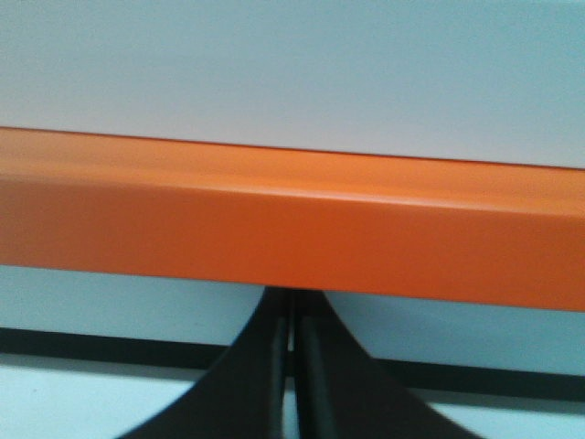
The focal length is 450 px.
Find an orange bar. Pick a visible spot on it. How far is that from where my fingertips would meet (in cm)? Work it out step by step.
Where the fingertips would meet: at (294, 317), depth ≈ 12.0 cm
Orange bar: at (415, 228), depth ≈ 7.8 cm
Ahead = object depth - fingertip depth = 7.8 - 12.0 = -4.2 cm
Right of the fingertips ≈ 2.1 cm
Down from the fingertips ≈ -2.6 cm
Distance = √(ahead² + right² + down²) = √((-4.2)² + 2.1² + (-2.6)²) = 5.4 cm
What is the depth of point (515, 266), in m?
0.08
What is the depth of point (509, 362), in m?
0.14
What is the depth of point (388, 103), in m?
0.09
